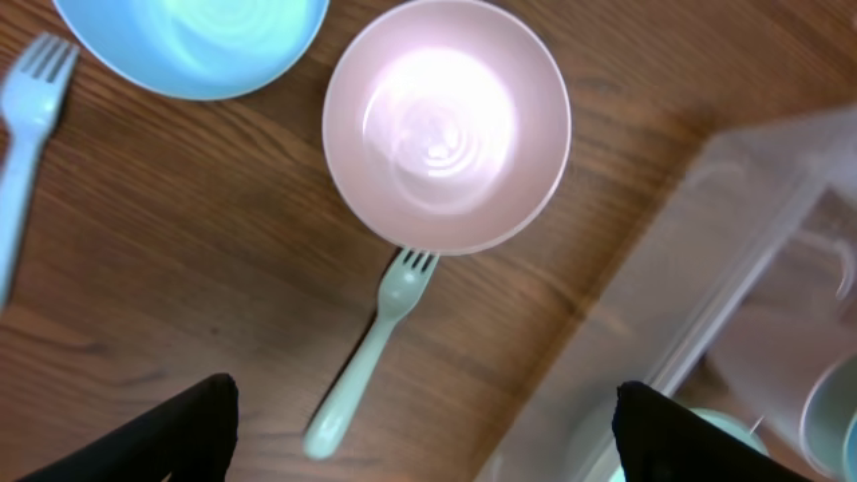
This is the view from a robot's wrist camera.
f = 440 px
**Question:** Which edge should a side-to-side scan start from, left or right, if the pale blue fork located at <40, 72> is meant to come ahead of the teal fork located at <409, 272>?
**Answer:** left

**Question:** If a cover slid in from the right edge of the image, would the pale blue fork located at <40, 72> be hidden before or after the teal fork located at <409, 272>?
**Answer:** after

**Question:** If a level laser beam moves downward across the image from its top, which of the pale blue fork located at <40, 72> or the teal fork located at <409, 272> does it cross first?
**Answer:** the pale blue fork

